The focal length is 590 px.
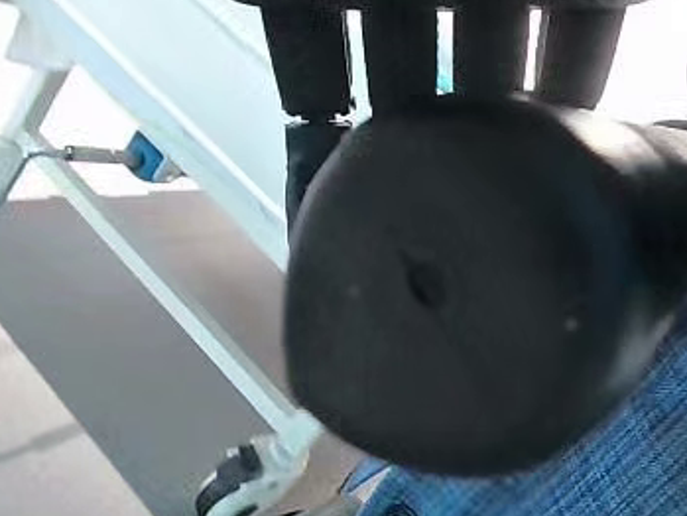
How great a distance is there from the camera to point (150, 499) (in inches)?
33.89

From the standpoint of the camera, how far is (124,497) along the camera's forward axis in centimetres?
84.6

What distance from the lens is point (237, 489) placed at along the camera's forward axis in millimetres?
812

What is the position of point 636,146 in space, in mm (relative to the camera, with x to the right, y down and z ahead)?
(35, -13, 66)

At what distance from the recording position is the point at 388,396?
0.061 meters

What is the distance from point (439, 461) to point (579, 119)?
0.038m

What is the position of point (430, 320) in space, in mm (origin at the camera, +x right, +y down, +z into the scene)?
(8, 6, 58)

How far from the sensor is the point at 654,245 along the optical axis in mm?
55

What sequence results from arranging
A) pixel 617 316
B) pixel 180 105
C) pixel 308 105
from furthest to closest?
pixel 180 105
pixel 308 105
pixel 617 316

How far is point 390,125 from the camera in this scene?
0.063 meters

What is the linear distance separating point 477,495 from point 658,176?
0.418ft

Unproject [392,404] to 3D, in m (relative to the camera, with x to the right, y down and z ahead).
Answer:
(0.005, 0.014, 0.060)

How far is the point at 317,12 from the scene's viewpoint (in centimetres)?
10.2

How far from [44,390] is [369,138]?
940 millimetres

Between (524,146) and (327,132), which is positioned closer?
(524,146)

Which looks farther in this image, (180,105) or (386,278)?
(180,105)

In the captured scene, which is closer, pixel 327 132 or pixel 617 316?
pixel 617 316

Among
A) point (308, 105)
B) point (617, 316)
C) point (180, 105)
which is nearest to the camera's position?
point (617, 316)

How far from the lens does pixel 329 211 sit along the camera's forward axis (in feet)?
0.218

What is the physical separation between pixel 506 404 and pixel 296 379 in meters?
0.026

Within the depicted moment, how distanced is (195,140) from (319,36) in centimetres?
60.2

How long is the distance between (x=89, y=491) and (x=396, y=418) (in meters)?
0.867

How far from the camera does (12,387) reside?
88.3 cm
